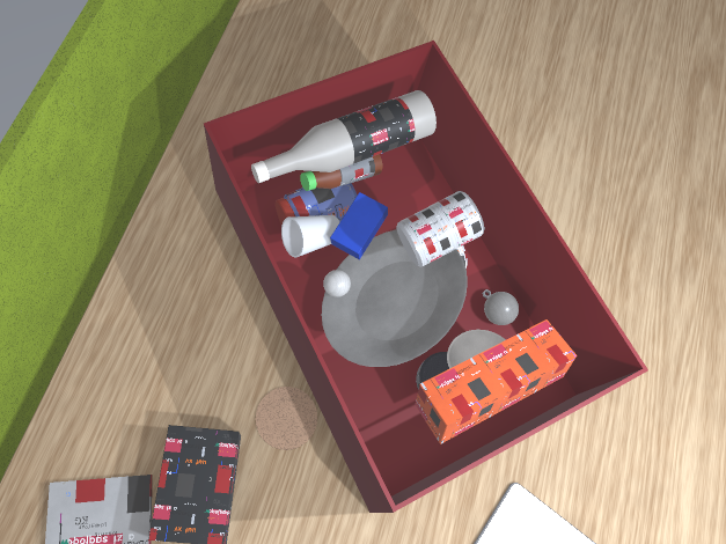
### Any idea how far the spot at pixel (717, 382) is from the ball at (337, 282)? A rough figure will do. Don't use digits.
Twenty-seven inches

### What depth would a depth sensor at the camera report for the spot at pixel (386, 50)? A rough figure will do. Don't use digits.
Fifty-two inches

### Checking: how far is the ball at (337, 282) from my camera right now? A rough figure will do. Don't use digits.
Forty inches

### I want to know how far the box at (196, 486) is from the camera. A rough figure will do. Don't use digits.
Thirty-seven inches

